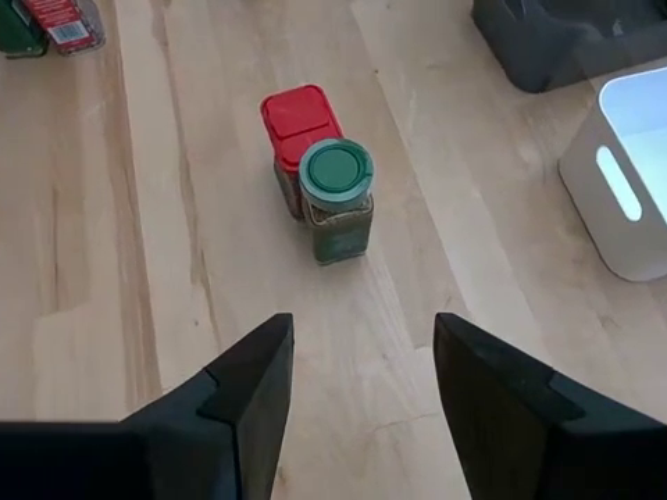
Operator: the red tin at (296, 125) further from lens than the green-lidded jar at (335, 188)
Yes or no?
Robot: Yes.
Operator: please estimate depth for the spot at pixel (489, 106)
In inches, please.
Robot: 16.3 inches.
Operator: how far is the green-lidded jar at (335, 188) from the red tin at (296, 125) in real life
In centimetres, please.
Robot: 7.2 centimetres.
